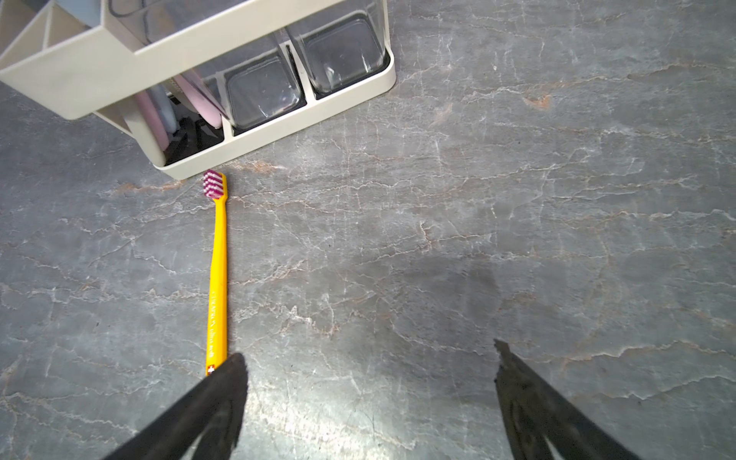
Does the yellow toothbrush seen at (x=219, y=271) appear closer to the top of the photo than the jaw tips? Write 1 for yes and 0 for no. 1
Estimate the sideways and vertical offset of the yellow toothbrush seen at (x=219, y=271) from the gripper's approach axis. 4.7 inches left / 1.3 inches down
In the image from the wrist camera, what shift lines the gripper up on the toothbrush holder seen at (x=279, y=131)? 3.2 inches left / 2.1 inches up
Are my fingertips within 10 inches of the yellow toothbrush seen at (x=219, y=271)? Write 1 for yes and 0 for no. 1
